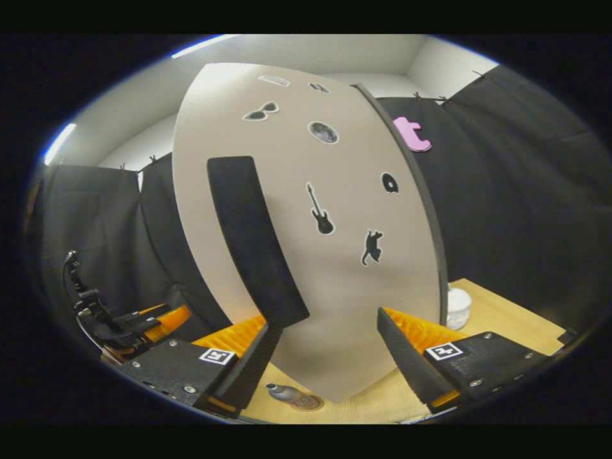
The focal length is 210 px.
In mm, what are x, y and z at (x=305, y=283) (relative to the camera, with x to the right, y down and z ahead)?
(-1, 48, 154)

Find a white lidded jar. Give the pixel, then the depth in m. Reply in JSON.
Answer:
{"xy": [457, 308], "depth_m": 0.418}

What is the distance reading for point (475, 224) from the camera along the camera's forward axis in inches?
31.11

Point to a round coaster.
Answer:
(309, 402)

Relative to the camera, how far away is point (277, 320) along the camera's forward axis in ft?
0.398

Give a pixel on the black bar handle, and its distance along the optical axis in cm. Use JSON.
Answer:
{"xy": [250, 236], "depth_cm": 12.0}

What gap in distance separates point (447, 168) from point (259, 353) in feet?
3.652

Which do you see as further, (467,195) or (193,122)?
(467,195)

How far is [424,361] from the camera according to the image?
5.8cm

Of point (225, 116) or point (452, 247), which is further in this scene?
point (452, 247)

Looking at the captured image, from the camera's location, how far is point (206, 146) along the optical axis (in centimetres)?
12.8

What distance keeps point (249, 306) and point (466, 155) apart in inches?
48.70

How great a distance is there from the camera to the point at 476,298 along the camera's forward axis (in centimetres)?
54.5

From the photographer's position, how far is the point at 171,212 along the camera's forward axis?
2.359 ft

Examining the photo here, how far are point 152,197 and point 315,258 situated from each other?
2.955ft

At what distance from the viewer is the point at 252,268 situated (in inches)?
4.66

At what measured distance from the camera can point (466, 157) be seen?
2.572 feet

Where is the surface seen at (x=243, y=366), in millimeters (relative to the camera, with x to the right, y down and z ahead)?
(-30, 69, 68)

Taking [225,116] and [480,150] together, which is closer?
[225,116]

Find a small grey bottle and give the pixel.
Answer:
(284,393)

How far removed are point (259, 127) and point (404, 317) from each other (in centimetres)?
20.5
